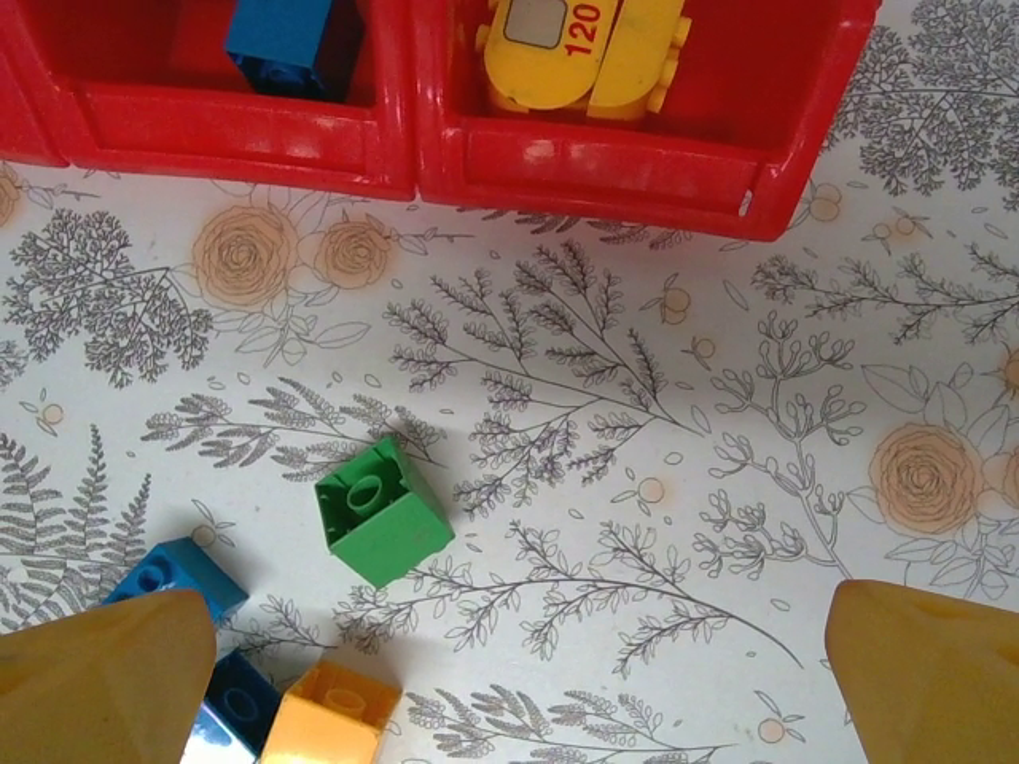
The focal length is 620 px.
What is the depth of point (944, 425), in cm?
22.0
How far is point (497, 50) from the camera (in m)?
0.203
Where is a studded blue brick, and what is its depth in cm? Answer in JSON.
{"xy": [175, 564], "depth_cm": 20.1}
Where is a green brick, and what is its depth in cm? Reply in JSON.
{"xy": [384, 518], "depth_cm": 19.2}
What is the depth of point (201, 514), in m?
0.222
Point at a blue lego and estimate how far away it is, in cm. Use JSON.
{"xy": [295, 48], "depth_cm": 20.6}
